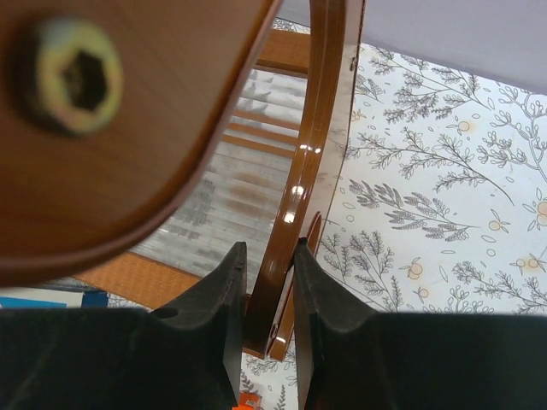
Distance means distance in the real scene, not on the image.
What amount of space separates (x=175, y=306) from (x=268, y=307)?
0.178ft

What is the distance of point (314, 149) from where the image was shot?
13.5 centimetres

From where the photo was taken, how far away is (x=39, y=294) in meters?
0.30

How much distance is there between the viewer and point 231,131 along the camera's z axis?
330 millimetres

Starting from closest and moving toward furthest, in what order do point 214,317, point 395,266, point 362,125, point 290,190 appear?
point 214,317 < point 290,190 < point 395,266 < point 362,125

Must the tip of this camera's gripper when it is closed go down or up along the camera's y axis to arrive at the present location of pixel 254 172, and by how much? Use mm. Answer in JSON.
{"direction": "up", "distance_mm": 53}

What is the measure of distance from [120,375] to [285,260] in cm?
9.9

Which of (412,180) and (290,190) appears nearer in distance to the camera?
(290,190)

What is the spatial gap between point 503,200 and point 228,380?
0.939ft

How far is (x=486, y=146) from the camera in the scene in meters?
0.29

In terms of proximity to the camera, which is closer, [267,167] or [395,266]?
[395,266]

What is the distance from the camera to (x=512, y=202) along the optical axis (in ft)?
0.91

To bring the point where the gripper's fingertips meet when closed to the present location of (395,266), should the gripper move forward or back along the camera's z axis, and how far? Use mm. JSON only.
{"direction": "forward", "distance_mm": 136}

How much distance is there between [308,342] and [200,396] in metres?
0.03

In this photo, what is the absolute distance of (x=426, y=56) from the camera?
1.005 feet

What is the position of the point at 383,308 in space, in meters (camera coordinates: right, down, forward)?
(0.092, 0.084, 0.282)

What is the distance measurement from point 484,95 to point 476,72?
0.02 meters

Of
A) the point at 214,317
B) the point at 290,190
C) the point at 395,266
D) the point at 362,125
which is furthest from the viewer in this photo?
the point at 362,125

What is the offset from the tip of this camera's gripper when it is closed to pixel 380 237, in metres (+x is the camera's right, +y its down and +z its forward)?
(0.094, 0.005, 0.142)

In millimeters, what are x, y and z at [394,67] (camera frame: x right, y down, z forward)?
(113, -133, 313)

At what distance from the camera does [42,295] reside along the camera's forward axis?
0.30m

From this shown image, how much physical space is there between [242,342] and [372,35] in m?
0.30

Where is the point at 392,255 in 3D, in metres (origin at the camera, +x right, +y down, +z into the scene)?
(0.102, 0.040, 0.287)

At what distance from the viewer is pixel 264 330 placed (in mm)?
128

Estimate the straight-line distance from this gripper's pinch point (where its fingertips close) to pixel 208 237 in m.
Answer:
0.18

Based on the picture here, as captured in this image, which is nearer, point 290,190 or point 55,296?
point 290,190

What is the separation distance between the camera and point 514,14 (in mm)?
236
